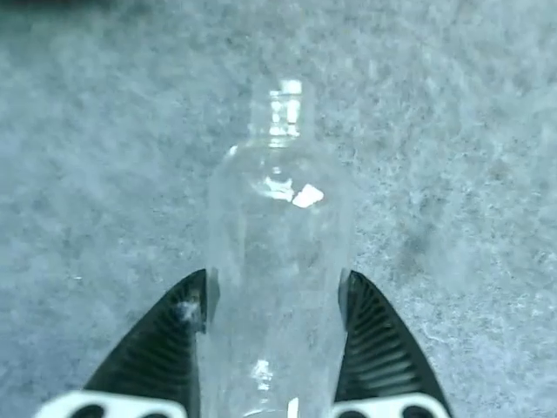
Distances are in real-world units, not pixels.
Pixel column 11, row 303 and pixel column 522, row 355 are 0.233 meters apart.
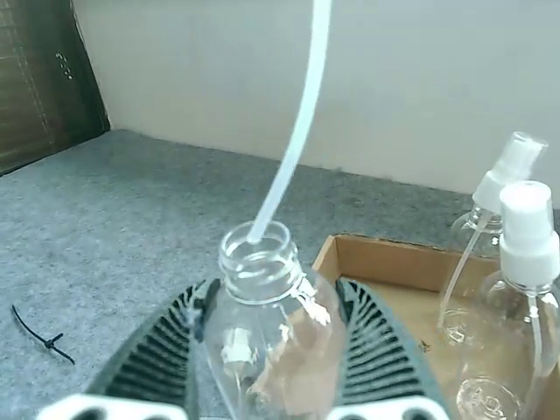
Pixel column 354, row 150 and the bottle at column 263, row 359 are 0.405 meters apart.
